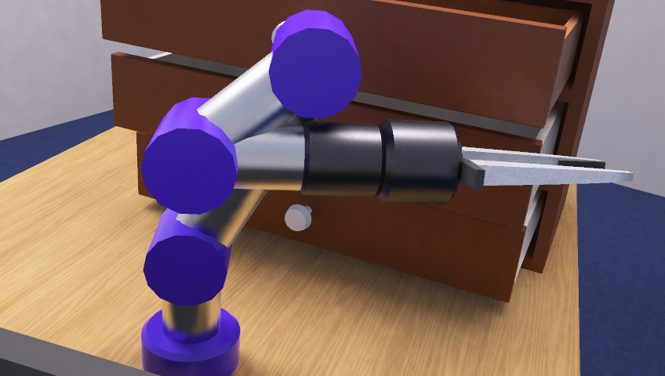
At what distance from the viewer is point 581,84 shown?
657 millimetres

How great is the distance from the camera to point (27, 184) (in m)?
0.834

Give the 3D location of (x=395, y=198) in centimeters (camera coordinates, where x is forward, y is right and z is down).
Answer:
(46.5, 4.3, 0.7)

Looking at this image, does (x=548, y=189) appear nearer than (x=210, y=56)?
No

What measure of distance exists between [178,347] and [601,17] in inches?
18.57

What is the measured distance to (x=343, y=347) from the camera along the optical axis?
0.594 meters

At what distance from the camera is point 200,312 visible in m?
0.516

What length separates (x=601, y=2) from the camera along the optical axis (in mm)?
626

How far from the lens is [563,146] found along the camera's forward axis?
0.685 m

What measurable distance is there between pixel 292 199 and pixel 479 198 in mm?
210

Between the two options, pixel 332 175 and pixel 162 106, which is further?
pixel 162 106

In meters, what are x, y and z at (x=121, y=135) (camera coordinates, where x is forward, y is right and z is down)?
(1.009, -0.310, -0.077)

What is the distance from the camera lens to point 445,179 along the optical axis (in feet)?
1.500

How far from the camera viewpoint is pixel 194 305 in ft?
1.639

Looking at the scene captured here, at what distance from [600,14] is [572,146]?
0.426ft

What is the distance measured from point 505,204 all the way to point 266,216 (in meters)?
0.267

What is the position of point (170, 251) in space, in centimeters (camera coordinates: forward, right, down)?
(48.1, -11.4, 4.5)

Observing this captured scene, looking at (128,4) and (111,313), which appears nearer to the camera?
(111,313)

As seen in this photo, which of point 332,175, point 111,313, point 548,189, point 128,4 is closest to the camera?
point 332,175

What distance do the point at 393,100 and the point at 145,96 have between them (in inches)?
11.37

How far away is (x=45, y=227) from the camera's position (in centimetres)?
74.1

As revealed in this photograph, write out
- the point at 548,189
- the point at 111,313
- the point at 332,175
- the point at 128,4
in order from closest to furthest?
1. the point at 332,175
2. the point at 111,313
3. the point at 128,4
4. the point at 548,189

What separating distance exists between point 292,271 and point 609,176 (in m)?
0.337
